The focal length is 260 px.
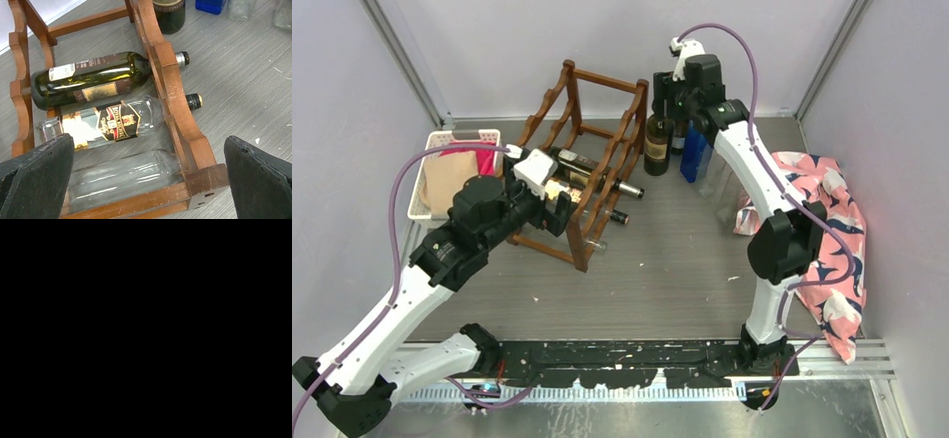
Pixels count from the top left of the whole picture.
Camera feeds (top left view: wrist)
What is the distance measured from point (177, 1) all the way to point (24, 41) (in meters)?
0.281

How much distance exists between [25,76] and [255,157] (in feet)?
1.253

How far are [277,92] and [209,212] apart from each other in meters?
0.253

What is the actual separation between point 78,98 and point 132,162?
16.0 centimetres

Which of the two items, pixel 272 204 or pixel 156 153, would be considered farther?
pixel 156 153

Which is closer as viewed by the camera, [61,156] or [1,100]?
[61,156]

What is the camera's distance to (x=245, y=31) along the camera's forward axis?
53.2cm

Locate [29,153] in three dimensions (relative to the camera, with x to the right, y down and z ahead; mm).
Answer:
(-50, 19, 109)

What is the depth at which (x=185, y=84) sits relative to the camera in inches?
19.70

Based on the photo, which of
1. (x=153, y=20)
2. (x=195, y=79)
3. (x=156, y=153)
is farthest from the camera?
(x=195, y=79)

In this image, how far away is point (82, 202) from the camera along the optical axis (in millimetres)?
382

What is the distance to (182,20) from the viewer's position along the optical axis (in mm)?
536

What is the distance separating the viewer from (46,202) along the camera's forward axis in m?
0.111

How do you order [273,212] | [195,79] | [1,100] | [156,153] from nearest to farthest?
[273,212]
[156,153]
[195,79]
[1,100]

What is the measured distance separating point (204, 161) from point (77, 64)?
0.342 m

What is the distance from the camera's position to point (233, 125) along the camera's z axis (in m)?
0.454

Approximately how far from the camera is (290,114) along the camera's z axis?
44.7 cm

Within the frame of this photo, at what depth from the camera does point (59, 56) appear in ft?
1.874

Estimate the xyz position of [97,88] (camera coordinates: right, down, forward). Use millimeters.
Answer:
(-86, -37, 452)

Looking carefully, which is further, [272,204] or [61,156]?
[61,156]

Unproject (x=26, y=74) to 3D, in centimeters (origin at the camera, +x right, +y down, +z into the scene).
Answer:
(-18.9, -5.5, 40.6)

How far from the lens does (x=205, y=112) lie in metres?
0.472

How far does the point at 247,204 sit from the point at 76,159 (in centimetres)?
40.0
